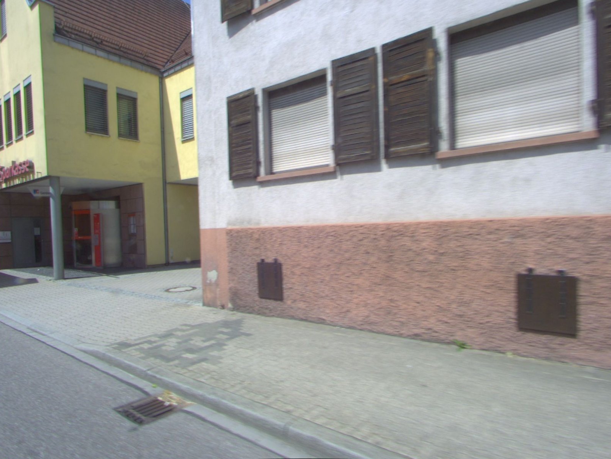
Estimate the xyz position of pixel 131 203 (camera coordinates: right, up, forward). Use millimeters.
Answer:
(-6620, 945, 14259)

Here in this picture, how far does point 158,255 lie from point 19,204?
676cm

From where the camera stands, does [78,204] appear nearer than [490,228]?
No

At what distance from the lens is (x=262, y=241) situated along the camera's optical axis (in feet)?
20.0

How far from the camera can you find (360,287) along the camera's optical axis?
5.05 m

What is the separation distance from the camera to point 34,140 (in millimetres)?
11945

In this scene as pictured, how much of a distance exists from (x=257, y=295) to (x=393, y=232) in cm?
260

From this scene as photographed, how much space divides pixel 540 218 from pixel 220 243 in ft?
16.2

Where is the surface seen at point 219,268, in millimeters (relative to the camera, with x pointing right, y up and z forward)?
(-1586, -684, 6840)

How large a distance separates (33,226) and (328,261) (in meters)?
16.1

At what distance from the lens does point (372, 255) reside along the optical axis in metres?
4.96

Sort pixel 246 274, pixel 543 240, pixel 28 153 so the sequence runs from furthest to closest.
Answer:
1. pixel 28 153
2. pixel 246 274
3. pixel 543 240

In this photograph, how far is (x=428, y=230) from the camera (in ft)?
14.7

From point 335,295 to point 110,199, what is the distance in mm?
16102

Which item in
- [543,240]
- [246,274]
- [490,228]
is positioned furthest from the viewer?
[246,274]

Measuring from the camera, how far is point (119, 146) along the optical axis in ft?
42.7

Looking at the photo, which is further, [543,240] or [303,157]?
[303,157]

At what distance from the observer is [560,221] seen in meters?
3.72

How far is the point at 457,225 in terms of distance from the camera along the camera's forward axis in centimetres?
430

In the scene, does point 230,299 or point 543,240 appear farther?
point 230,299

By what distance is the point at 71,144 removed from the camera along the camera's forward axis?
11.8 m

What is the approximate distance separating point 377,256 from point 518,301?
1.66 meters

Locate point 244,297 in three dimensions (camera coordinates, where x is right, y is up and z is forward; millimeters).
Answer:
(-1051, -1112, 6386)
